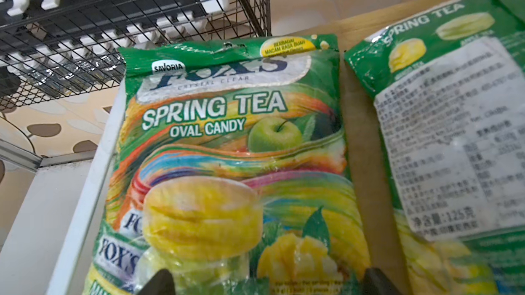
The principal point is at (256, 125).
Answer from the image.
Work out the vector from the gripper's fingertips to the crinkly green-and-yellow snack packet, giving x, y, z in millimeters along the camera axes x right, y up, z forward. [-17, 35, 29]
